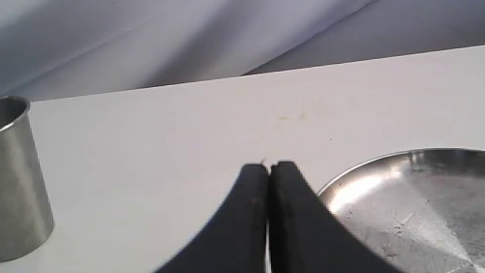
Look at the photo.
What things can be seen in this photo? Metal cup, round metal dish, gripper fingers, pale tabletop
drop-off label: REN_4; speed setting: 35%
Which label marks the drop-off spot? REN_4
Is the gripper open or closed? The gripper looks closed, with its two dark fingers together.
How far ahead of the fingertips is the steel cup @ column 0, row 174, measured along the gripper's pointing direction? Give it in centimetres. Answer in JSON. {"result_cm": 21.3}
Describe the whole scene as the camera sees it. A pale tabletop fills most of the view, with a metal cup-like container at the left edge and a shallow, round metal dish at the right. Dark gripper fingers reach in from the bottom, and a grey surface is behind the table.
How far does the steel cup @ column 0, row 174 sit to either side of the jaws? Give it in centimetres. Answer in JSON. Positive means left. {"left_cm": 19.9}
